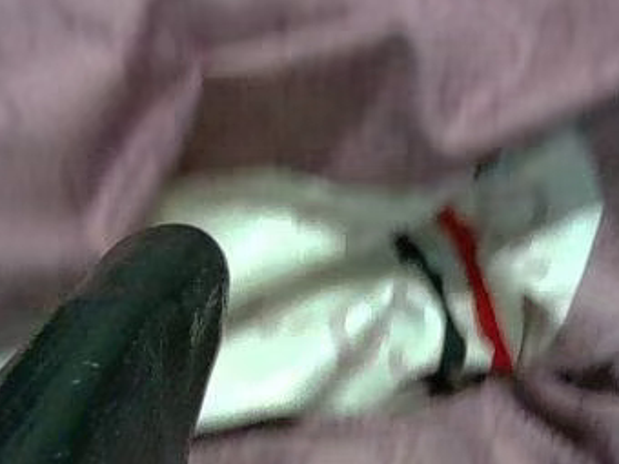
<question>Depth reading at the point at (x=170, y=171)? Give it in inches.</question>
<answer>5.5 inches</answer>
<question>distance camera the point at (x=350, y=46)
Give it in inches.</question>
<answer>5.4 inches</answer>
<question>Is the gap between the camera and the point at (x=244, y=108) smaller than 9 inches?</question>
<answer>yes</answer>
<question>please estimate depth for the point at (x=66, y=182)
Give it in inches.</question>
<answer>5.0 inches</answer>
<question>Report the point-to-point distance between the point at (x=244, y=108) and the point at (x=572, y=113). Give it in inches.</question>
<answer>2.5 inches</answer>
